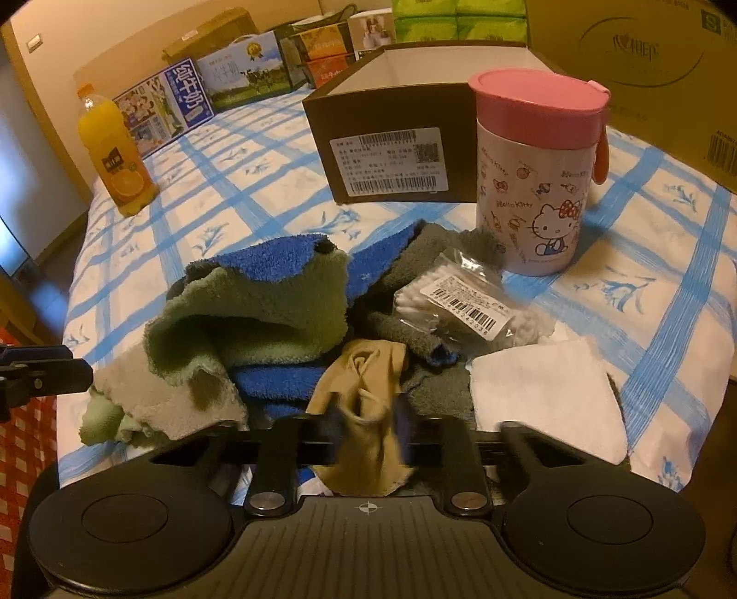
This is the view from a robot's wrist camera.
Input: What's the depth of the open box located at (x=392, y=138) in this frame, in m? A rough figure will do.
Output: 0.27 metres or so.
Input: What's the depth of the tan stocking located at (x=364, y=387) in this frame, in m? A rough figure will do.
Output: 0.15 metres or so.
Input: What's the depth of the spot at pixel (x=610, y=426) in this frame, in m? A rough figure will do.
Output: 0.13 metres or so.
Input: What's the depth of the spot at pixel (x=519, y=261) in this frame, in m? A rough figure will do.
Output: 0.24 metres or so.
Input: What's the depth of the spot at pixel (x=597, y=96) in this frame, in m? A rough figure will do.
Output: 0.14 metres or so.
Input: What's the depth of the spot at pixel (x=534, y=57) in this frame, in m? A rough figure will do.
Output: 0.35 metres or so.
